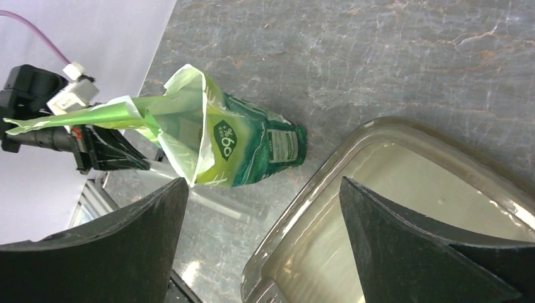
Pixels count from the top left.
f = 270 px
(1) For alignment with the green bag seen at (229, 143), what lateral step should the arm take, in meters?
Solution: left: 0.035 meters
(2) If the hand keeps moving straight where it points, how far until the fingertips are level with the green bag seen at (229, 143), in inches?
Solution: 4.1 inches
